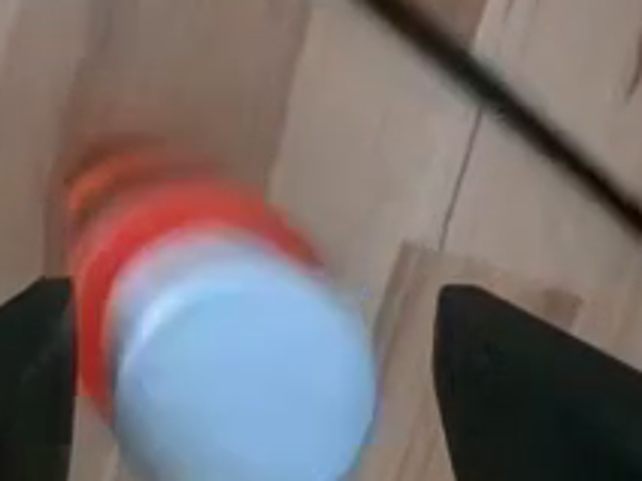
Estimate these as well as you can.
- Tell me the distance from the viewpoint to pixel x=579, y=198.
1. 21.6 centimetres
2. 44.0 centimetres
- 1
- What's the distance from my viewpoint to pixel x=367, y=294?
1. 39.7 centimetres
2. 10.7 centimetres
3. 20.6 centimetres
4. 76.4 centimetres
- 3
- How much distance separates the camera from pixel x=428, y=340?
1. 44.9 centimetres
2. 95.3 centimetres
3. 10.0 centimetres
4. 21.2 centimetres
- 4
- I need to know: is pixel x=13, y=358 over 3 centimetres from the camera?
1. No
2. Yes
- 2
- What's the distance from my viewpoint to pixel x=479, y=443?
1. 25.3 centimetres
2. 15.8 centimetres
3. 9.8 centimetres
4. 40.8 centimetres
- 3
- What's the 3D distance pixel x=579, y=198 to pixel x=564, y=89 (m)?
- 0.023 metres.
